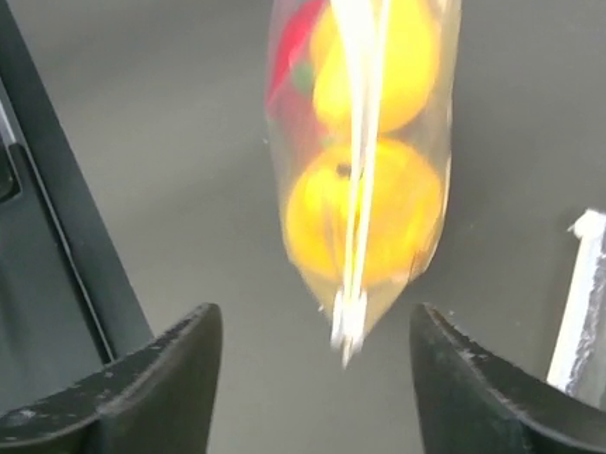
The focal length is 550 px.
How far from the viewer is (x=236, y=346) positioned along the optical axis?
396 mm

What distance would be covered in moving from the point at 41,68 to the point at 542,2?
437mm

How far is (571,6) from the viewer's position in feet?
1.473

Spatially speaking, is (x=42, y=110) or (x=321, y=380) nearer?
(x=321, y=380)

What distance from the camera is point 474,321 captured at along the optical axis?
379mm

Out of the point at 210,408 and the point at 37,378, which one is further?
the point at 37,378

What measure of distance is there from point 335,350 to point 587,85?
0.286m

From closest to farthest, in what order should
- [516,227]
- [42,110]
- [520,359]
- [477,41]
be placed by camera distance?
[520,359] < [516,227] < [477,41] < [42,110]

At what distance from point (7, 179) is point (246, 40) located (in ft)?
0.745

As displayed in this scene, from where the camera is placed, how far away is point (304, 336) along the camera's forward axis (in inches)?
15.40

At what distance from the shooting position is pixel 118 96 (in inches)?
18.80

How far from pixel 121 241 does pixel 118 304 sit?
4.9 centimetres

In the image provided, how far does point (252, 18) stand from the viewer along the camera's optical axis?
0.486 meters

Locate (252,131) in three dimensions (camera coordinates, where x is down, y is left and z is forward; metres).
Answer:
(-0.077, 0.040, 0.450)

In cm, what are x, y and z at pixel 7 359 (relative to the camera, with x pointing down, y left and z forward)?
(9.8, 21.7, 41.1)

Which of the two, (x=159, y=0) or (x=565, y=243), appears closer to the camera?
(x=565, y=243)

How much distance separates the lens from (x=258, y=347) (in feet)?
1.290

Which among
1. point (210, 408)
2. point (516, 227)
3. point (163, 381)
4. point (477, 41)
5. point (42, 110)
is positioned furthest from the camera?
point (42, 110)

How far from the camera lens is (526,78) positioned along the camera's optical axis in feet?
1.421

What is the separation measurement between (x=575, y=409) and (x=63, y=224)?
0.440 m

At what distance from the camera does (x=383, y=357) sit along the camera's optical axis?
379mm

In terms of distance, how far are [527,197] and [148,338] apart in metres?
0.300

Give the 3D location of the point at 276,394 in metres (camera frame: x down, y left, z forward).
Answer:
(0.116, 0.018, 0.381)
